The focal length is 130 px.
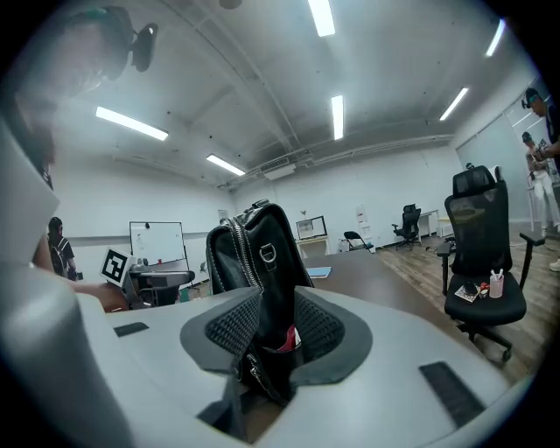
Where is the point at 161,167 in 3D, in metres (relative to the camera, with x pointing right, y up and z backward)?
(-3.137, 1.403, -2.715)

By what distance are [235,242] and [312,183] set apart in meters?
4.335

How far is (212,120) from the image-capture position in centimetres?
227.0

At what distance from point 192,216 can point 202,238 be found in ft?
2.481

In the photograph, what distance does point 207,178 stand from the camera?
390.9 centimetres

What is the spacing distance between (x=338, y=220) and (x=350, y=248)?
118.2 centimetres

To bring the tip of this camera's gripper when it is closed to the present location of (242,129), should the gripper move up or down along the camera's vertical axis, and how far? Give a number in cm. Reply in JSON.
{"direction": "up", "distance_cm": 225.0}

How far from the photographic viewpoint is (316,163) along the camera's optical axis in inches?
149.73

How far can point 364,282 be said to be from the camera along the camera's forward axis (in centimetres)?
49.5

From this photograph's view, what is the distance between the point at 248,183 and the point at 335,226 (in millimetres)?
3627

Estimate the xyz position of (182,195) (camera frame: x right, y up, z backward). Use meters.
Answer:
(-2.810, 0.711, -3.341)

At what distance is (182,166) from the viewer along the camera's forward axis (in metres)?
3.091

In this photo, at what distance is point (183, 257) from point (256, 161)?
367.2 centimetres

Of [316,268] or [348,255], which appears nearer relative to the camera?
[316,268]

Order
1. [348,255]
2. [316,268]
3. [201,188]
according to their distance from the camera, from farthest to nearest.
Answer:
[201,188] → [348,255] → [316,268]

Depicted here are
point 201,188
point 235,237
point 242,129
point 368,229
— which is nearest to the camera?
point 235,237

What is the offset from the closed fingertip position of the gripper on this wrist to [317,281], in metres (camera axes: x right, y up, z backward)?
(0.205, -0.264, -0.525)

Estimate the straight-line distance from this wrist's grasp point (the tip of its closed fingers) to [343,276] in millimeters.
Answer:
661

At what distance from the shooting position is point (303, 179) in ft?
13.921

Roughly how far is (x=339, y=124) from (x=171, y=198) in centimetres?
446.5

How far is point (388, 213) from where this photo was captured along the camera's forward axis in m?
3.145

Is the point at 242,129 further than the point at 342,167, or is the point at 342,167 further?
the point at 342,167

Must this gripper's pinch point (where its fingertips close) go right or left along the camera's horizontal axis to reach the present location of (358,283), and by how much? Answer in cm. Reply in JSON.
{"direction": "right", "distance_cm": 36.0}

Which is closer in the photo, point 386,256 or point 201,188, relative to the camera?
point 386,256

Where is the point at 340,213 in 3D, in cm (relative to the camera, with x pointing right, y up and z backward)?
(185.4, 20.4, -373.2)

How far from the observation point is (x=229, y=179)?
4.604m

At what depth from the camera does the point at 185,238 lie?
129.80 inches
